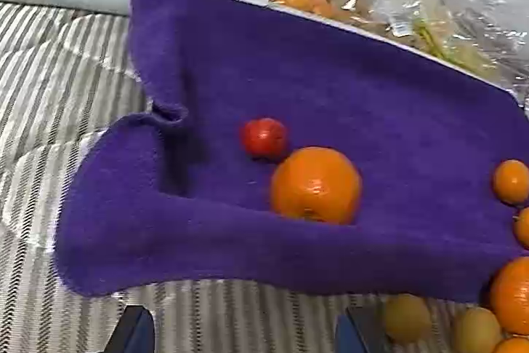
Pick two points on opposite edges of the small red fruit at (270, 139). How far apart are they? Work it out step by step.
Actual span: about 2.4 cm
Edge pixels: (241, 139), (286, 139)
Apparent span = 286 - 241 = 45 px
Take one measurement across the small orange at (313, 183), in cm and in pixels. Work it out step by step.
Actual span: about 4.2 cm
Edge pixels: (272, 177), (360, 190)
Apparent span = sqrt((360 - 272)^2 + (190 - 177)^2) = 89 px
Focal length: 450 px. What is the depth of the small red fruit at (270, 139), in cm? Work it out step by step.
Distance = focal length * actual span / apparent span = 450 * 2.4 / 45 = 24.0 cm
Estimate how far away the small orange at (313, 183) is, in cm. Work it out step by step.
Distance = focal length * actual span / apparent span = 450 * 4.2 / 89 = 21.2 cm
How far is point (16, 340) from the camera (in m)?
0.153
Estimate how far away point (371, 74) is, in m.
0.346
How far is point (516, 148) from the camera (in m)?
0.348
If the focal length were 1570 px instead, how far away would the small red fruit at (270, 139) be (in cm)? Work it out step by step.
Distance = focal length * actual span / apparent span = 1570 * 2.4 / 45 = 83.7 cm
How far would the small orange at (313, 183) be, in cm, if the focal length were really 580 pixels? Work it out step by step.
Distance = focal length * actual span / apparent span = 580 * 4.2 / 89 = 27.4 cm
